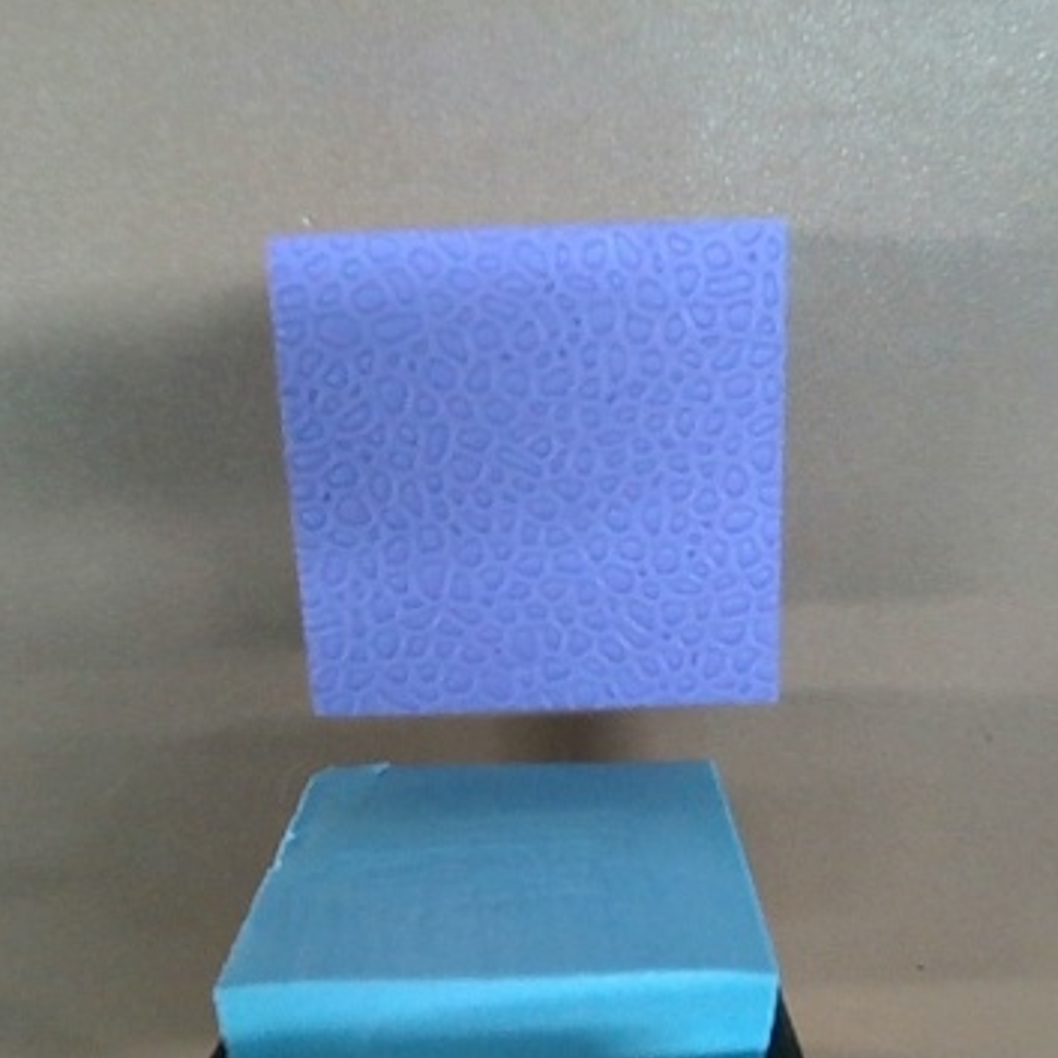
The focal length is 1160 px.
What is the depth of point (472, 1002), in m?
0.13
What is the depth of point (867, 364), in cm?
19.6
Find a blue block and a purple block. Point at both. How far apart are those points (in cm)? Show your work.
Blue block: at (499, 990), depth ≈ 12.6 cm
Purple block: at (531, 415), depth ≈ 13.5 cm
Difference in the image plane ≈ 6.4 cm
Depth difference = 13.5 - 12.6 = 0.9 cm
Distance = sqrt(difference in the image plane^2 + depth difference^2) = sqrt(6.4^2 + 0.9^2) = 6.5 cm
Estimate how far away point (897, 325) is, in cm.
19.4
